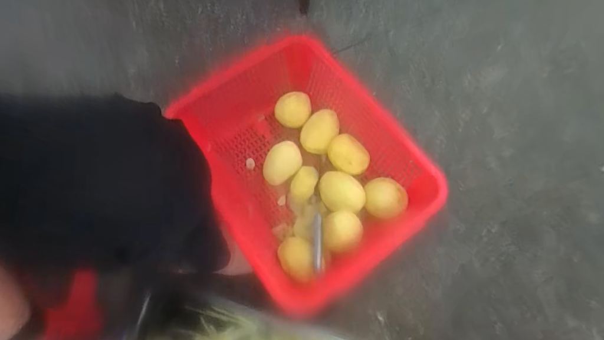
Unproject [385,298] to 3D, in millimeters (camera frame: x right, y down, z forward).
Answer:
(145, 223, 581)

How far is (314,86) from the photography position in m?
0.653

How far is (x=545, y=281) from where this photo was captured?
0.582 meters

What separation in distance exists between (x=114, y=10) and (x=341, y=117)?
609 millimetres

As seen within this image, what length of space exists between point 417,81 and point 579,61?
36.0cm

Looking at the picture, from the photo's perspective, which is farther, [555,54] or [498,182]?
[555,54]

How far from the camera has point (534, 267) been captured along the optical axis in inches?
23.26

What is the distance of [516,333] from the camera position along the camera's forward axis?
55.9 cm

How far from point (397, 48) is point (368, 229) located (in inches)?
15.25

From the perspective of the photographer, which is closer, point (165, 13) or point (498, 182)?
point (498, 182)

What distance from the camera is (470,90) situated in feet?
2.248

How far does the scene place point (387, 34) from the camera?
0.697 meters

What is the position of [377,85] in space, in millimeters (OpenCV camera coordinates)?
(155, -175, 692)

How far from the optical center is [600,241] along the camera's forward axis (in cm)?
59.8

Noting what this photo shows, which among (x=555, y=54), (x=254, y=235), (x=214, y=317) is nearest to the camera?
(x=214, y=317)

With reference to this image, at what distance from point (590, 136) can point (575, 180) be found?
9.7 cm

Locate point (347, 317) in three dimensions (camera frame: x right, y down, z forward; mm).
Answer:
(76, 250, 568)

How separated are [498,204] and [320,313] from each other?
1.263ft

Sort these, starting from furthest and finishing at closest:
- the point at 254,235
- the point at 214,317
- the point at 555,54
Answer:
the point at 555,54 → the point at 254,235 → the point at 214,317

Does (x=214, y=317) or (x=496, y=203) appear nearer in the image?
(x=214, y=317)

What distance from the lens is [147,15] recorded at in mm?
750

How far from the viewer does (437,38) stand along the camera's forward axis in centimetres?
70.5

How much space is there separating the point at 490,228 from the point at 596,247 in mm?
180
